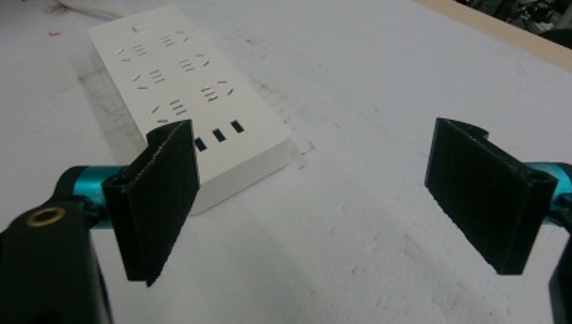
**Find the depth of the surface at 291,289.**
18.2 cm

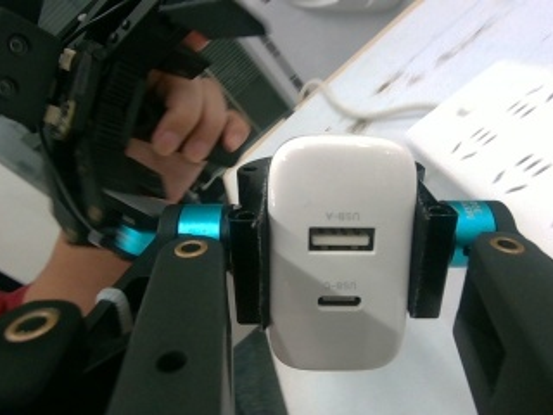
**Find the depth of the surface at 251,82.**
146.8 cm

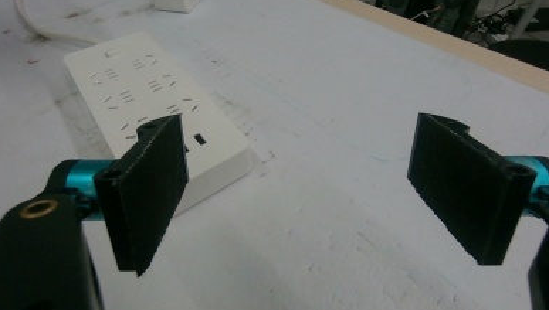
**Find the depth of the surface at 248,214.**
22.0 cm

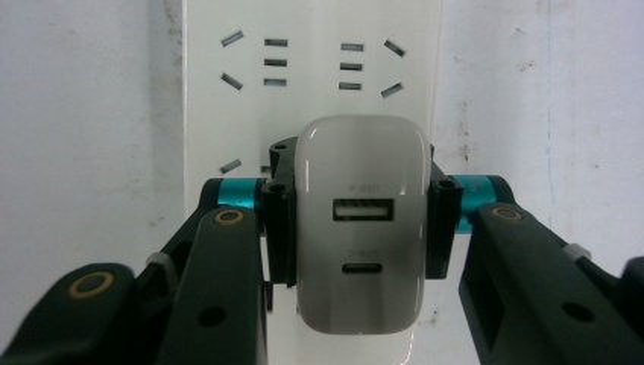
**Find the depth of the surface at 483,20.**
13.7 cm

